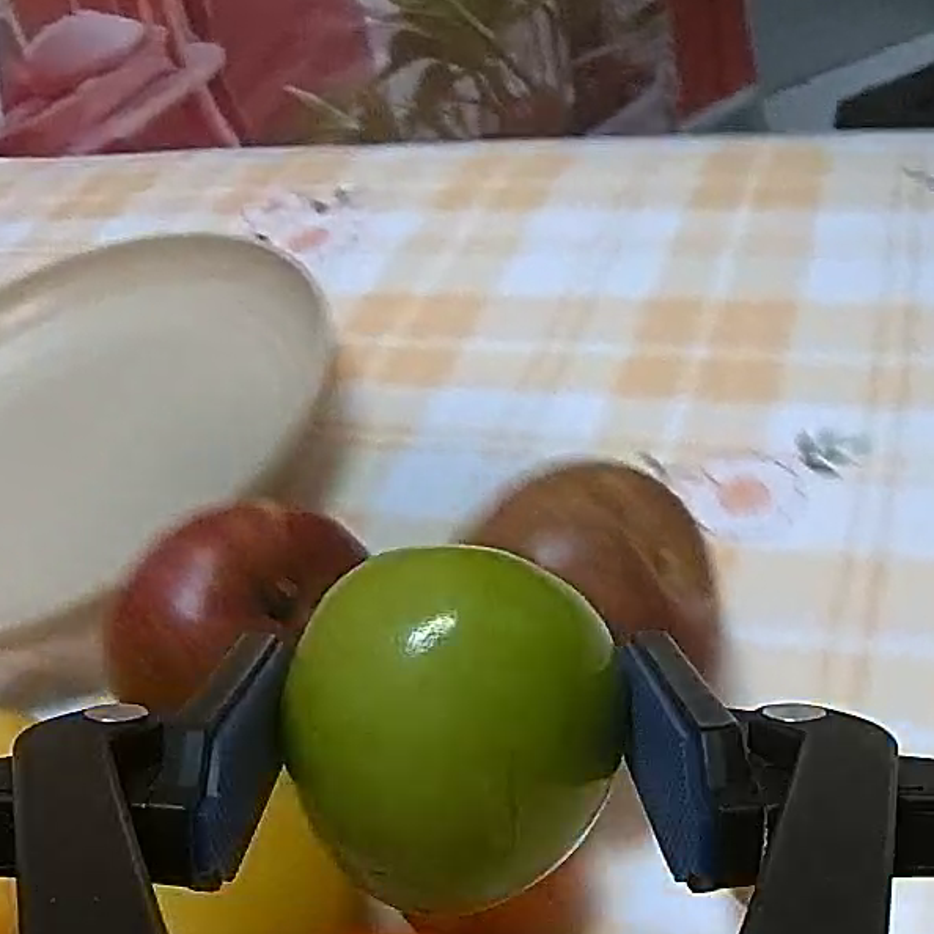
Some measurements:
Input: To correct an aim that landed on the red apple at <242, 568> when the green apple at <452, 703> was the target, which way in the image should it move, left or right?
Output: Right
Input: For a vector drawn from the red apple at <242, 568> to the green apple at <452, 703> in image coordinates, does its horizontal component point left or right?
Output: Right
Input: If I flick the beige plate at <137, 384> sideways toward whichever left-or-right border of the image is closest, does it go right or left?
Output: Left
